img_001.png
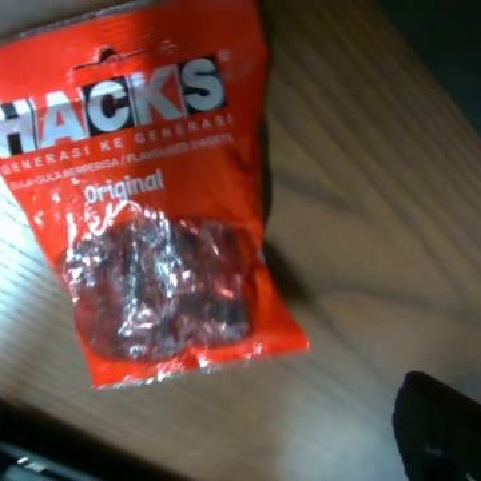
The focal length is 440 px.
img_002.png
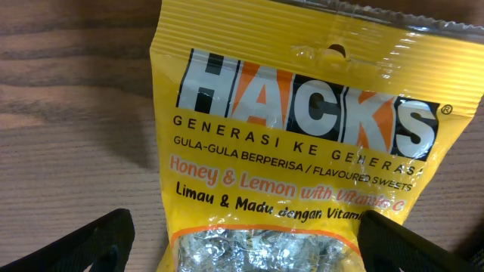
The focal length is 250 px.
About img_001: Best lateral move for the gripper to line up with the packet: left.
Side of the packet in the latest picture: right.
